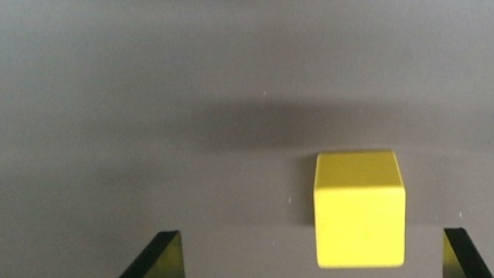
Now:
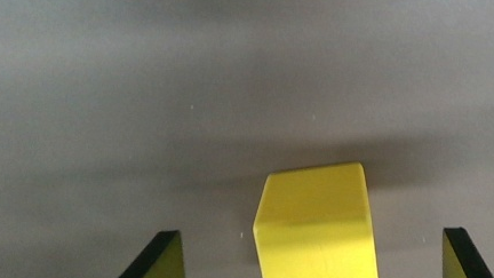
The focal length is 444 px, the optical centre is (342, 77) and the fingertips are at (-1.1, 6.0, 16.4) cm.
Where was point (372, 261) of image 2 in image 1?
[400, 227]
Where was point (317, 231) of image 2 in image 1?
[361, 200]
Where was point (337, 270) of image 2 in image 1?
[373, 232]
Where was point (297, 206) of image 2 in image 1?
[345, 179]
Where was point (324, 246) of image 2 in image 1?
[365, 212]
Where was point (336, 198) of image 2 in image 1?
[375, 176]
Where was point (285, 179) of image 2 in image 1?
[333, 157]
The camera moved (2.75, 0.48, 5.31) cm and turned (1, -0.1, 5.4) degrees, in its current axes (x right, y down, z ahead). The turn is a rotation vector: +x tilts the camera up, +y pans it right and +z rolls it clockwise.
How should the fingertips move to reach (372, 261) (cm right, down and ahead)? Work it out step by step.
Same point in image 1: (400, 227)
Lens distortion: small
Without the rotation = (400, 227) rotated by (-1, 0.1, -5.4) degrees = (415, 229)
Shift in x = 415 - 372 = 43 px
Pixels from centre = 415 - 342 = 73 px
Depth = (focal length * move right - pixels from centre * move ahead) / shift = (444 * 2.75 - 73 * 5.31) / 43 = (1221 - 387.63) / 43 = 833.37 / 43 = 19.4 cm
Right of the camera = (x - centre x) * depth / focal length = (372 - 342) * 19.4 / 444 = 1.3 cm
Down from the camera = (y - centre y) * depth / focal length = (261 - 77) * 19.4 / 444 = 8.0 cm
Offset = (right, down, depth) - fingertips = (1.3, 8.0, 19.4) - (-1.1, 6.0, 16.4) = (2.4, 2.0, 3.0) cm
Between the fingers? no
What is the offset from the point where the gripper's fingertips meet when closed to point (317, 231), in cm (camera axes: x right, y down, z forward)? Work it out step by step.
Same point in image 1: (361, 200)
Lens distortion: small
Without the rotation = (361, 200) rotated by (-1, 0.1, -5.4) degrees = (374, 206)
Shift in x = 374 - 317 = 57 px
Pixels from centre = 374 - 342 = 32 px
Depth = (focal length * move right - pixels from centre * move ahead) / shift = (444 * 2.75 - 32 * 5.31) / 57 = (1221 - 169.92) / 57 = 1051.08 / 57 = 18.4 cm
Right of the camera = (x - centre x) * depth / focal length = (317 - 342) * 18.4 / 444 = -1.0 cm
Down from the camera = (y - centre y) * depth / focal length = (231 - 77) * 18.4 / 444 = 6.4 cm
Offset = (right, down, depth) - fingertips = (-1.0, 6.4, 18.4) - (-1.1, 6.0, 16.4) = (0.1, 0.4, 2.0) cm
Between the fingers? no
